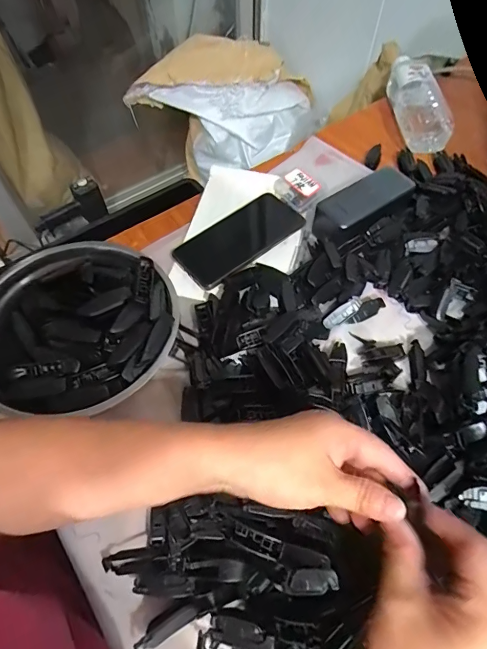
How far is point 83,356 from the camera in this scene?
1.273ft

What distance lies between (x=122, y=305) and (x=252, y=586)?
0.890 feet

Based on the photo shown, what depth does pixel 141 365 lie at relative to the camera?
0.367m

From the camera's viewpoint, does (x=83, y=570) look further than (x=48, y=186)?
No

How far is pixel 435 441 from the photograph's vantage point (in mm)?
352

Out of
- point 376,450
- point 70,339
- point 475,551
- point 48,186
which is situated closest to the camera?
point 475,551

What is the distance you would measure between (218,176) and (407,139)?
30.2 centimetres

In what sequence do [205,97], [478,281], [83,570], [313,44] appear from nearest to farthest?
[83,570], [478,281], [205,97], [313,44]

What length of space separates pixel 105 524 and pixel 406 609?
0.252 metres

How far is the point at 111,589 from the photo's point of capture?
0.318m

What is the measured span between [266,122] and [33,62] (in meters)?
1.636

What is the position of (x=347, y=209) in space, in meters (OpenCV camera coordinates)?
(0.126, -0.140, 0.476)

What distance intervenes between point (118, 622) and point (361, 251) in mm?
443

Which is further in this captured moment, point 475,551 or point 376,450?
point 376,450

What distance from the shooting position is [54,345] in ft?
1.259

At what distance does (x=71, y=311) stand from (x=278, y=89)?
0.912 m

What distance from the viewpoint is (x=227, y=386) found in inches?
14.29

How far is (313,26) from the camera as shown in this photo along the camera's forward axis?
1.095m

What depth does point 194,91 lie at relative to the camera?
99.4cm

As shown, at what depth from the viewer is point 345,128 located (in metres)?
0.653

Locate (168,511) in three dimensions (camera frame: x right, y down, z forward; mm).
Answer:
(-65, 163, 339)

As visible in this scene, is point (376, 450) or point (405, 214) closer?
point (376, 450)

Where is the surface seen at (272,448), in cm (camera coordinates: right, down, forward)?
(1.8, 7.6, 23.9)
